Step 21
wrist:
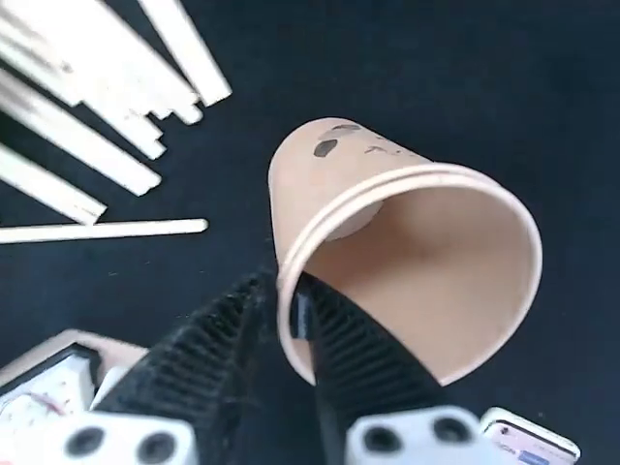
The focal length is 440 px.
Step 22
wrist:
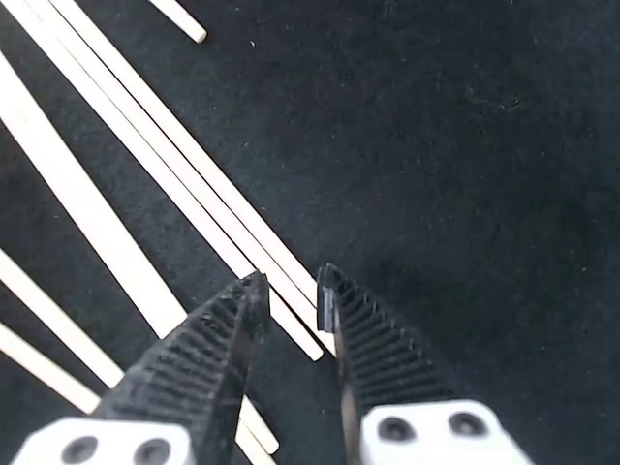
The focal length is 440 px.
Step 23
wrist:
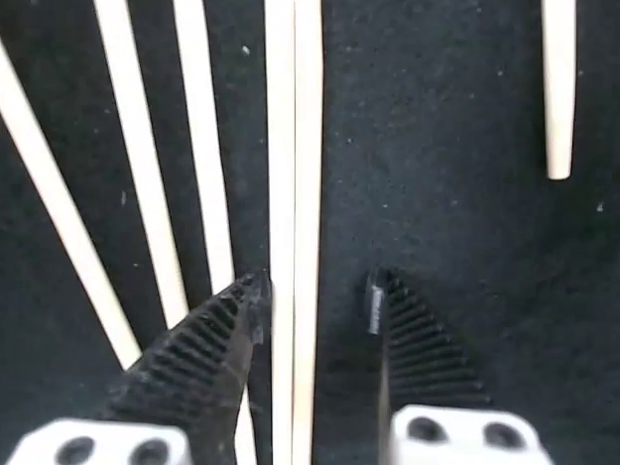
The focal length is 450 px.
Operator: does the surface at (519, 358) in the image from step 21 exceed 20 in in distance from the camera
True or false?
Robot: false
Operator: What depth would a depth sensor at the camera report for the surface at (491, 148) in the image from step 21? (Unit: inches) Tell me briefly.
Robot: Its depth is about 9.2 in.
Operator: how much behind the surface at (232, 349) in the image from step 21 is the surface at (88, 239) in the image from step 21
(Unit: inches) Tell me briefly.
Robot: 4.4 in.
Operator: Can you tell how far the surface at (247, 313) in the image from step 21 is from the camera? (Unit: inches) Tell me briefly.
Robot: That's 4.4 in.
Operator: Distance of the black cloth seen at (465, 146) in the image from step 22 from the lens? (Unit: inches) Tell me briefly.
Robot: About 6.0 in from the camera.
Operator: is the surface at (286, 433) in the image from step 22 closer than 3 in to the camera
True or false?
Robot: false
